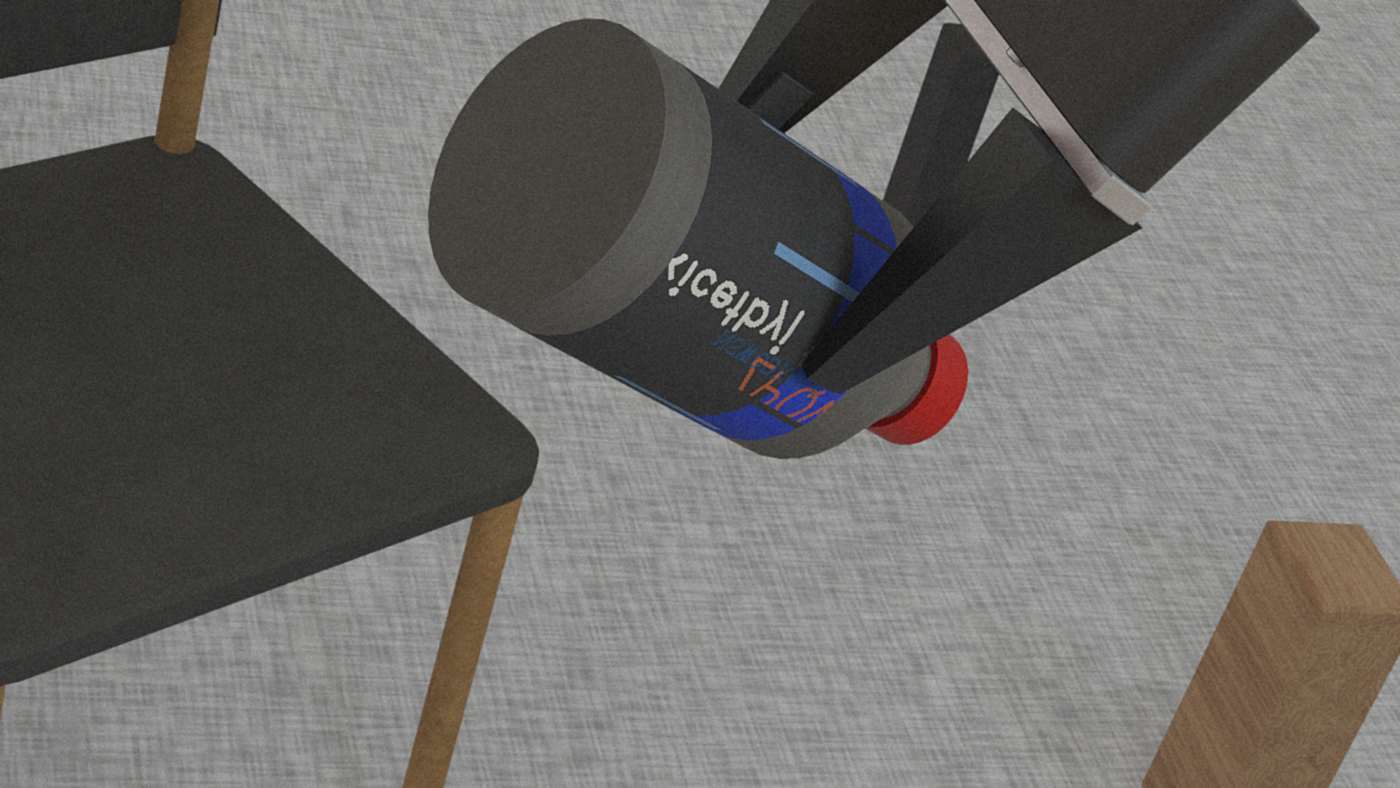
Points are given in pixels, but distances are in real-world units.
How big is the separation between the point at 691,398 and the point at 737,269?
39 mm

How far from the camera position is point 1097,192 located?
541 millimetres

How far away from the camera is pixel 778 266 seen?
564 mm

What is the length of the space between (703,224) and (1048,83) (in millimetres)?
77

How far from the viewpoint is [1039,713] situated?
2.374 m

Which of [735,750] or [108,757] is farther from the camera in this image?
[735,750]

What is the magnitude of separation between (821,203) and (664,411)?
79.70 inches

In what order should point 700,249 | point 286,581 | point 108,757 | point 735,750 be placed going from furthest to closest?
1. point 735,750
2. point 108,757
3. point 286,581
4. point 700,249

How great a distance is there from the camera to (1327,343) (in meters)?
3.030

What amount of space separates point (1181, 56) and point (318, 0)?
8.624 feet

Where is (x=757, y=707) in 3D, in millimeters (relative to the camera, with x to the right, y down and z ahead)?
(49, 266, 2286)

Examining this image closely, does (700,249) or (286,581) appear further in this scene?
(286,581)

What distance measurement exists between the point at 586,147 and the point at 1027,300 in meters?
2.421

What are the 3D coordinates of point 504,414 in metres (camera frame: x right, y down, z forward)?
(-0.126, 0.013, 1.743)

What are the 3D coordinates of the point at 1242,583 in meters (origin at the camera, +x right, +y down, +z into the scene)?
(0.440, 0.154, 2.187)

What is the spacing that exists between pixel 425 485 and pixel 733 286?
3.682ft

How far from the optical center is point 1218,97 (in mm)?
539

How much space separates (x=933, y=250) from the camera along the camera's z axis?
0.557 m

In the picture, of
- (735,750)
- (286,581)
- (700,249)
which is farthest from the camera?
(735,750)

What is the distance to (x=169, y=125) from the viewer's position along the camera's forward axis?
1881 millimetres

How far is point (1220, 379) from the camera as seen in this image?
9.542 ft

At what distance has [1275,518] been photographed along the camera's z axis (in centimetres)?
271.8
